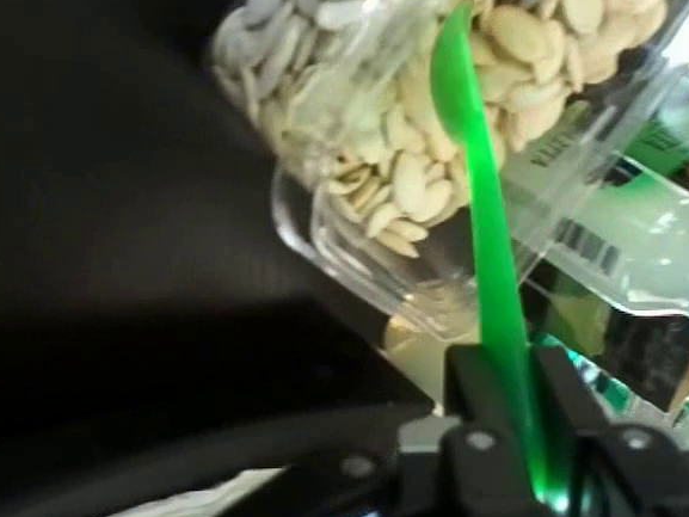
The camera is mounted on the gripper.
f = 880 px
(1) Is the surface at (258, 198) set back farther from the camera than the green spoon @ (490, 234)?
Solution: Yep.
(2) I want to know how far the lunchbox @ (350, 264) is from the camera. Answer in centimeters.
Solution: About 27.4 cm.
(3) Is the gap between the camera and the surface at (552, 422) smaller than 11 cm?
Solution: Nope.
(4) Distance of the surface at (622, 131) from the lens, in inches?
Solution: Roughly 12.1 in.
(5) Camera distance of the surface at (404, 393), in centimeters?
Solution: Roughly 37.9 cm from the viewpoint.
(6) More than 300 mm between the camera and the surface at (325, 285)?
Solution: Yep.
